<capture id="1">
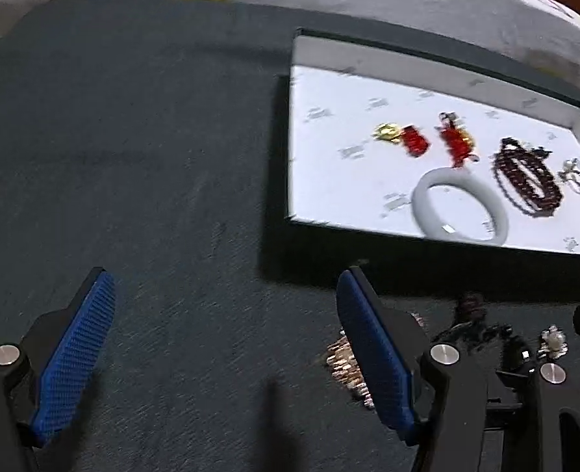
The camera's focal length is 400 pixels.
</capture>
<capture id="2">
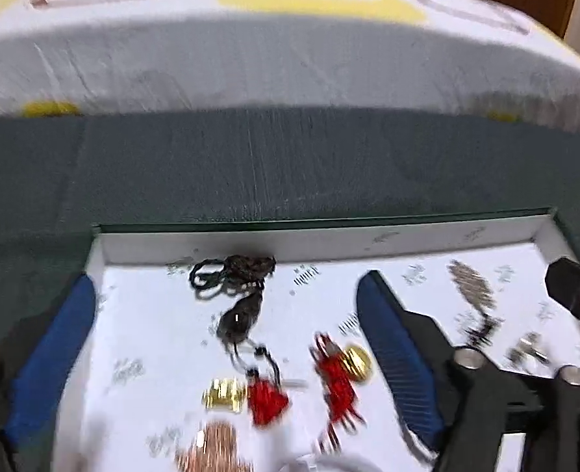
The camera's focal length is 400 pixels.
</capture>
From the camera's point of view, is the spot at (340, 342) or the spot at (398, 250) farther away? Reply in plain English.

Checking the spot at (398, 250) against the spot at (340, 342), the farther from the camera turns out to be the spot at (398, 250).

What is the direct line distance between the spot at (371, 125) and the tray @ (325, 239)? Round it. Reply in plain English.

The vector from the spot at (371, 125) to the tray @ (325, 239) has a length of 8 inches.

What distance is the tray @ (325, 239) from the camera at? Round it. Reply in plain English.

The distance from the camera to the tray @ (325, 239) is 10 inches.

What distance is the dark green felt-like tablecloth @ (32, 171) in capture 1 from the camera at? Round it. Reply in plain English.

From where the picture was taken, the dark green felt-like tablecloth @ (32, 171) in capture 1 is about 8 inches away.

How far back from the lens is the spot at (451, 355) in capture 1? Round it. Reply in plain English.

In camera coordinates, the spot at (451, 355) in capture 1 has a depth of 3 inches.

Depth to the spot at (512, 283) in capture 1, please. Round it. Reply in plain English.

Looking through the camera, the spot at (512, 283) in capture 1 is about 8 inches away.

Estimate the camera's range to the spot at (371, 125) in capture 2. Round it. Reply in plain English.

By my estimate, the spot at (371, 125) in capture 2 is 16 inches from the camera.

